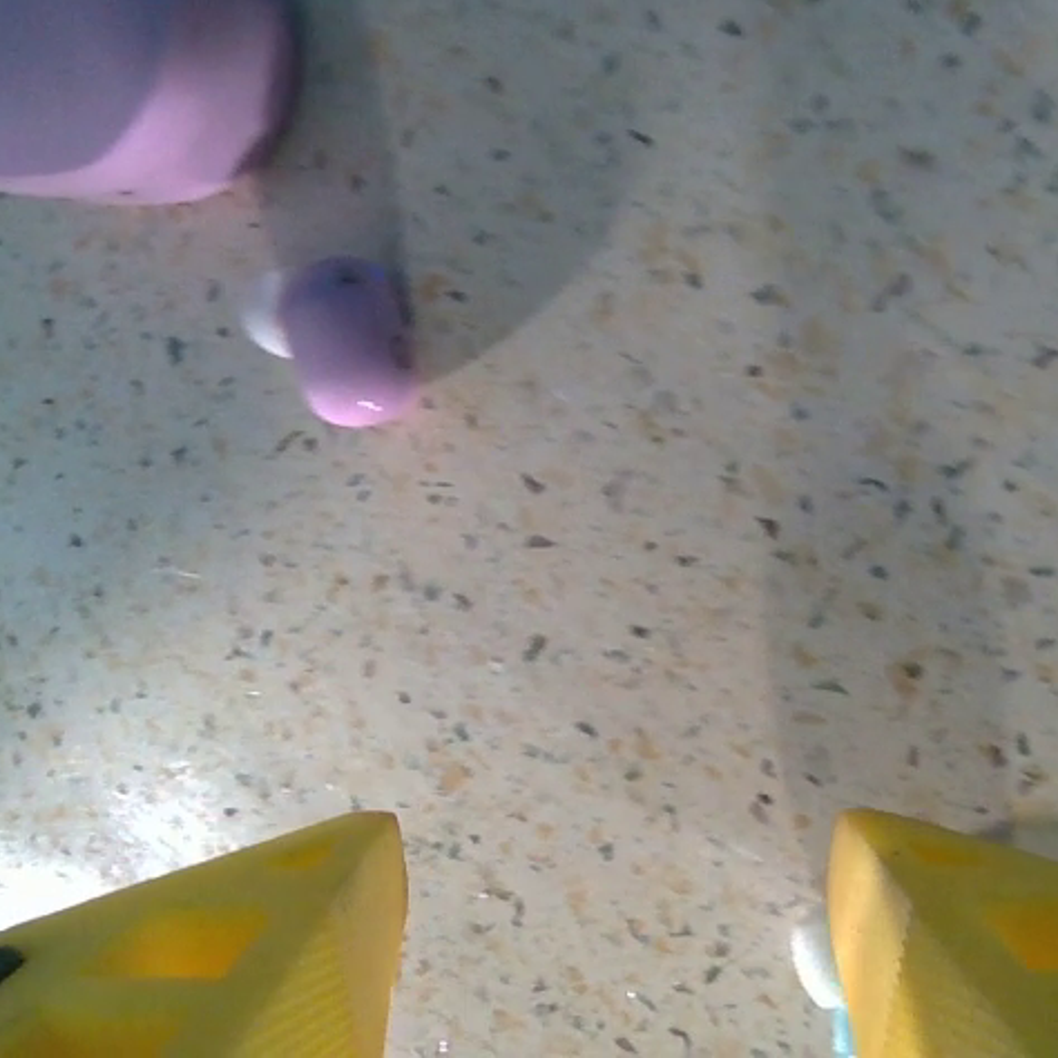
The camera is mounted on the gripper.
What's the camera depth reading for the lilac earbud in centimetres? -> 10.7 centimetres
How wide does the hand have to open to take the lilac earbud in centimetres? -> 1.6 centimetres
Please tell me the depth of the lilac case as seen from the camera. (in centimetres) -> 10.1 centimetres
